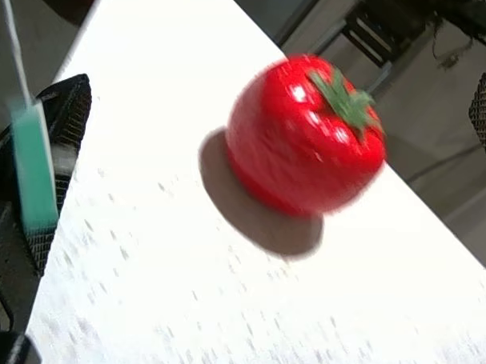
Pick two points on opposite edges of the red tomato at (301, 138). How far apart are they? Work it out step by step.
Real span ≈ 7.1 cm
Edges: (245, 88), (361, 191)
Span in pixels = √((361 - 245)² + (191 - 88)²) = 155 px
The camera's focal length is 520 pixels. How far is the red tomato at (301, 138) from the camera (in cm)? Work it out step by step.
Distance = focal length · real span / span in pixels = 520 · 7.1 / 155 = 23.8 cm
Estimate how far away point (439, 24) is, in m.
1.07
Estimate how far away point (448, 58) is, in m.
1.17
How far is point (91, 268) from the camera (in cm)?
18.7
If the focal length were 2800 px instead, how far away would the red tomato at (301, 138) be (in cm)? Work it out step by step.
Distance = focal length · real span / span in pixels = 2800 · 7.1 / 155 = 128.3 cm
